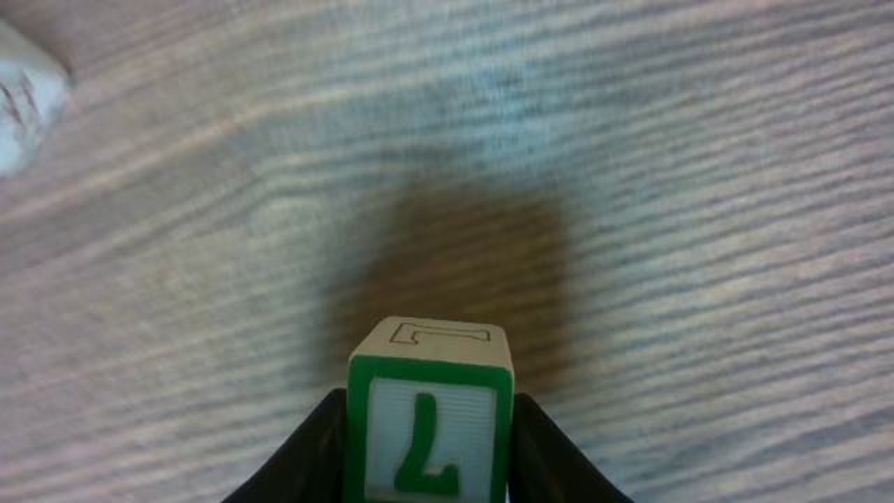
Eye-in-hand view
tool-frame move to the teal-faced cube at (429,372): 2 millimetres left, 22 millimetres up, 12 millimetres back
gap fingertips the small cube at (32,74): 123 millimetres
